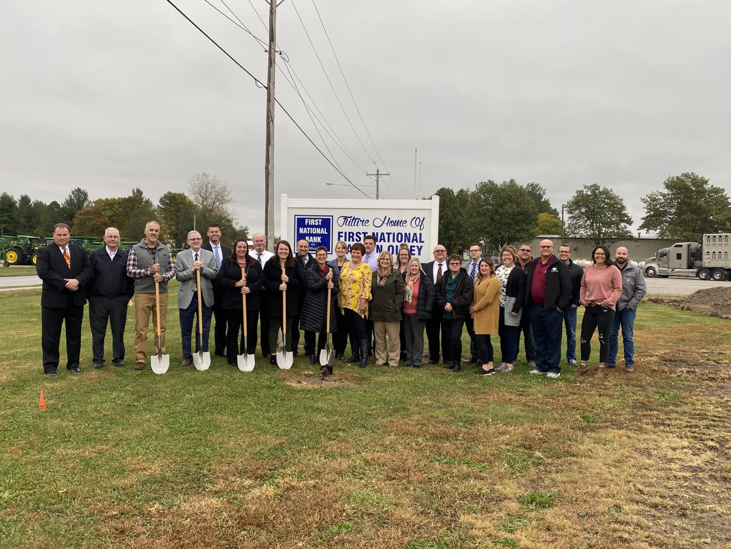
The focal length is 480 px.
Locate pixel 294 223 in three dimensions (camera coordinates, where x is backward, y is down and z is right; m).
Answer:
(-9.19, -0.98, -1.36)

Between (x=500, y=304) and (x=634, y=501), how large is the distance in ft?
13.8

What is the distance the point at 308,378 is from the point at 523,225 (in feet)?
159

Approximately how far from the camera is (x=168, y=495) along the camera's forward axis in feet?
11.0

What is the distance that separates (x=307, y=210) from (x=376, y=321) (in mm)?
2932

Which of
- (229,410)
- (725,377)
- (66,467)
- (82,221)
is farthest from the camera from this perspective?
(82,221)

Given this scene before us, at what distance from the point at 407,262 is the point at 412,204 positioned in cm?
198

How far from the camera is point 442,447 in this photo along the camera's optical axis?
13.8ft

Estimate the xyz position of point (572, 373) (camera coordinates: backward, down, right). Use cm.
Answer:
(-705, 145, 303)

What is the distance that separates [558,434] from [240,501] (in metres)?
2.96

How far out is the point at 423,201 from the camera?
29.8 ft

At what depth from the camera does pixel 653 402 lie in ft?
18.5

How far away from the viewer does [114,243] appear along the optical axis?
6.66m

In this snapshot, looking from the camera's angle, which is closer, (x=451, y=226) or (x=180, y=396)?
(x=180, y=396)

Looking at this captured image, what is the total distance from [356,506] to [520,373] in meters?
4.45

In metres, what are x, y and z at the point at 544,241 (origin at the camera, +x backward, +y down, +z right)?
(-6.38, -0.44, 2.38)

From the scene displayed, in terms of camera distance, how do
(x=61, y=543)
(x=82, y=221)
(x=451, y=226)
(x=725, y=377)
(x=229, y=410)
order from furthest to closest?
(x=82, y=221)
(x=451, y=226)
(x=725, y=377)
(x=229, y=410)
(x=61, y=543)

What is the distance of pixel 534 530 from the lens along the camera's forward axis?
9.69ft

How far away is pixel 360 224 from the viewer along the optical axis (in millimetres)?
9195

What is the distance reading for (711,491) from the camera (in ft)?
11.5

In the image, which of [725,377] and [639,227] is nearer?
[725,377]

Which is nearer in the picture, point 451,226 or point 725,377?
point 725,377

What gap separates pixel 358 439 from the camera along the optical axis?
437 centimetres
